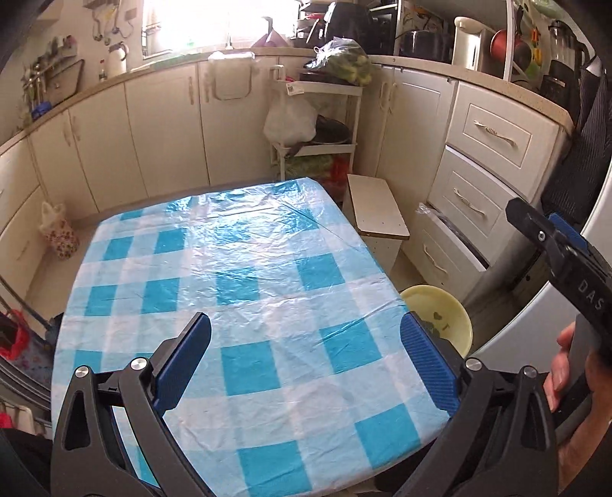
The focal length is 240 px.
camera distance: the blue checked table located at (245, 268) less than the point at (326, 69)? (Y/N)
Y
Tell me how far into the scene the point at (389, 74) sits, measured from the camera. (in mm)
About 699mm.
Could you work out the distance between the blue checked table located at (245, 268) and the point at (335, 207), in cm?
It comes to 20.5cm.
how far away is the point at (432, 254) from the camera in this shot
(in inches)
About 27.7in.
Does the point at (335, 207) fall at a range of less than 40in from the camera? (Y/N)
Y
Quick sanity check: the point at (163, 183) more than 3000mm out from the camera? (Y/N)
N
